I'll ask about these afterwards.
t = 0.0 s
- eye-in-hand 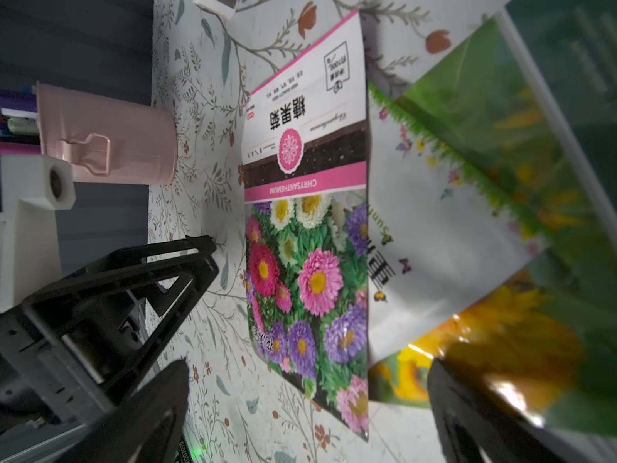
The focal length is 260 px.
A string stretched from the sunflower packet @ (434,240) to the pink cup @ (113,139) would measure 0.306 m.
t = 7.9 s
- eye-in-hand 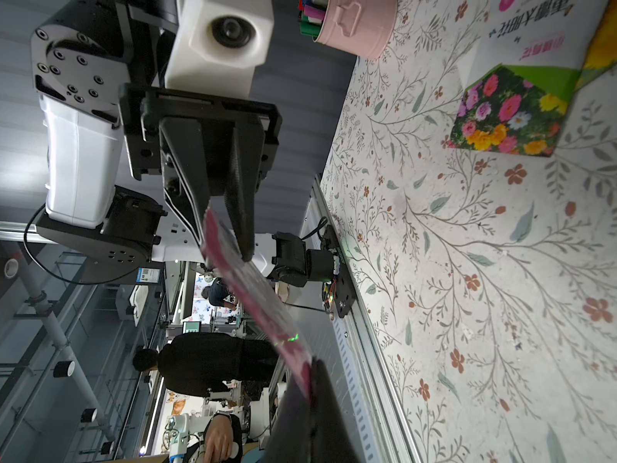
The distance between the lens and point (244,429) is 0.989 m.
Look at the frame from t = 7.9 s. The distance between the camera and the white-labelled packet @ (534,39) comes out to 0.206 m.
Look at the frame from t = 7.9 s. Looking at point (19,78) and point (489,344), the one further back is point (19,78).
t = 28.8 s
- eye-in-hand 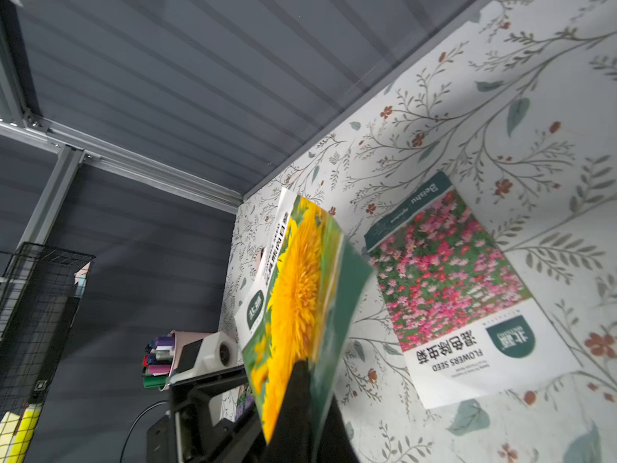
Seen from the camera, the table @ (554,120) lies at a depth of 0.197 m.
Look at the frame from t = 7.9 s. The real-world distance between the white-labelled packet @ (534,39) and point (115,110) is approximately 0.352 m.
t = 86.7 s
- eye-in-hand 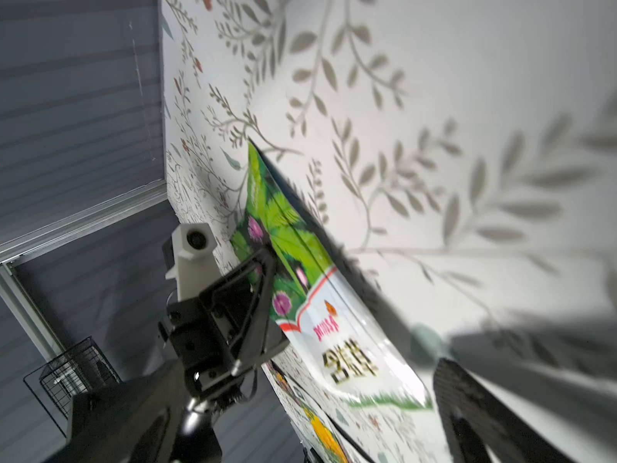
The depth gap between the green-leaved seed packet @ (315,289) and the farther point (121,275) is 0.550 m.
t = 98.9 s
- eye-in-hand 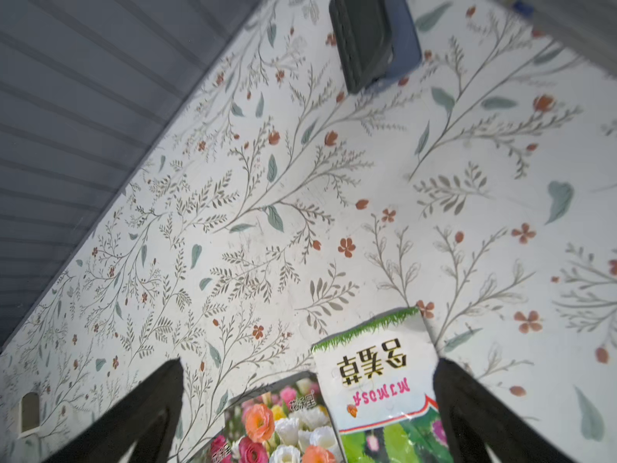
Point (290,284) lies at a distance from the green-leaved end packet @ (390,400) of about 0.127 m.
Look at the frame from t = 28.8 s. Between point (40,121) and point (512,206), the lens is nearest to point (512,206).
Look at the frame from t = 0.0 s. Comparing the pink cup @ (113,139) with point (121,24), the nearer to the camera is the pink cup @ (113,139).
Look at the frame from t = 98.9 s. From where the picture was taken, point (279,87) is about 0.314 m away.
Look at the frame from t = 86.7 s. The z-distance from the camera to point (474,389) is 0.076 m.
